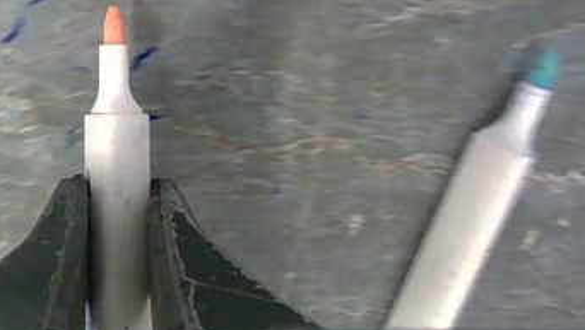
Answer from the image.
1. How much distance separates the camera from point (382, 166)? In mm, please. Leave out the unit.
170
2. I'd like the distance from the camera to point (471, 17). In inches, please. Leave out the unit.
6
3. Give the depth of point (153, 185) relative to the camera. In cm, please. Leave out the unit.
14
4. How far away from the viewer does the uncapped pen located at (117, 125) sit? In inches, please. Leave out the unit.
5
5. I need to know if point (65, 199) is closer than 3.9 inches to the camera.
No
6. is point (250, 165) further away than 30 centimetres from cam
No
